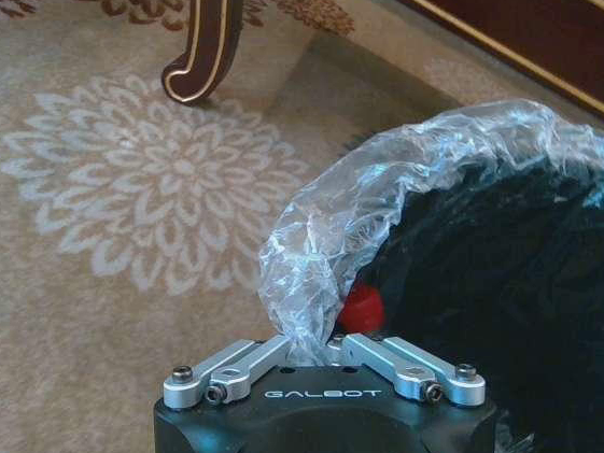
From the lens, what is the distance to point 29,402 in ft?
1.23

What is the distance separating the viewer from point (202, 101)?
761mm

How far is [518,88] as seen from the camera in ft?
5.20

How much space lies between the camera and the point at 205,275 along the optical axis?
53.7 centimetres

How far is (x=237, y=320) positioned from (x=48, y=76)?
0.48 metres

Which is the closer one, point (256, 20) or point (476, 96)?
point (256, 20)

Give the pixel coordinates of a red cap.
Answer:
[363, 309]

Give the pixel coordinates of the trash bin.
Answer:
[544,249]

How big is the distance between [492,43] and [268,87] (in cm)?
45.2

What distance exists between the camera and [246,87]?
2.778 feet

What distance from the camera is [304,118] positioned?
0.86 meters

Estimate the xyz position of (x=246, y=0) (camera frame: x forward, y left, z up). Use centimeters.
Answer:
(110.3, 14.6, 58.9)

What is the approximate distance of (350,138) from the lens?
35.00 inches

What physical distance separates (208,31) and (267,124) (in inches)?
8.02

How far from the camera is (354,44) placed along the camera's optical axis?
1217 mm

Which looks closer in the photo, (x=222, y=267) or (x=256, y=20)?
(x=222, y=267)

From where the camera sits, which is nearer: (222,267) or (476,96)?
(222,267)

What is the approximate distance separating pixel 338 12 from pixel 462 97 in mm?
463

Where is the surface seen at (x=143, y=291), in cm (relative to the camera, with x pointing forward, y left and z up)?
(48.9, 18.6, -7.6)
